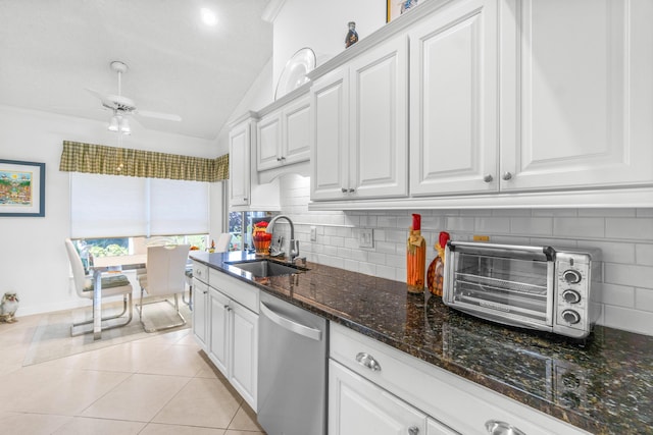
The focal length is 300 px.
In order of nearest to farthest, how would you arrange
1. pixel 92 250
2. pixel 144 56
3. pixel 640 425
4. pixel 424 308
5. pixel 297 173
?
pixel 640 425 → pixel 424 308 → pixel 297 173 → pixel 144 56 → pixel 92 250

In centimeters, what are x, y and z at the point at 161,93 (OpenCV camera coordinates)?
(-210, -159, 383)

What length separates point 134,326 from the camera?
11.4 feet

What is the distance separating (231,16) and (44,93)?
8.12 feet

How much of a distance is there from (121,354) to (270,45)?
358cm

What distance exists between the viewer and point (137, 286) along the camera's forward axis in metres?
4.55

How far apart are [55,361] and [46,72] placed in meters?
3.01

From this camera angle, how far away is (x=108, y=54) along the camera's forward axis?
3180 mm

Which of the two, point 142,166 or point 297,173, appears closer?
point 297,173

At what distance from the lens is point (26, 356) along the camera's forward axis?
2.75 metres

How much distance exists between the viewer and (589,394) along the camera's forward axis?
2.16ft

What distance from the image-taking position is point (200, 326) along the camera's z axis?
8.39 feet

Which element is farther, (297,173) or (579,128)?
(297,173)

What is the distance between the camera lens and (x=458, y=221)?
1.46 meters

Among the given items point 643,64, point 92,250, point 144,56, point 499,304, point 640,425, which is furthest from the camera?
point 92,250

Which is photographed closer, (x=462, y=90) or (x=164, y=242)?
(x=462, y=90)

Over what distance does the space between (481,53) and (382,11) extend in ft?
3.71

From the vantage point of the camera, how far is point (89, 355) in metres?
2.78

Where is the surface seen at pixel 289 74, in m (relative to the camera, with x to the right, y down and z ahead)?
(-0.34, -1.29, 2.71)

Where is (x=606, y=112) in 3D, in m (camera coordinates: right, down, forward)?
(0.75, -0.28, 0.81)

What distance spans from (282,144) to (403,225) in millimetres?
1132

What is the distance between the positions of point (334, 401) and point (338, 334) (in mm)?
269

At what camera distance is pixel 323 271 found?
2.04m
